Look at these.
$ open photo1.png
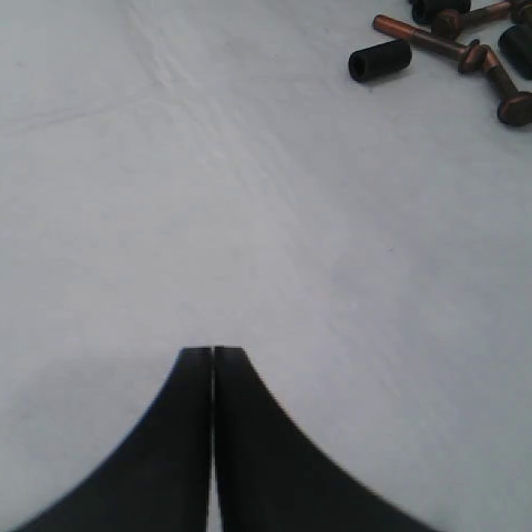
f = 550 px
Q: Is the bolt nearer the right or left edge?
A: right
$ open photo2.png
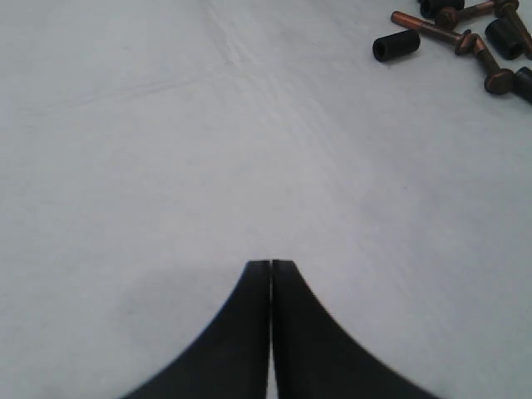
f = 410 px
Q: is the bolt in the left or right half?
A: right
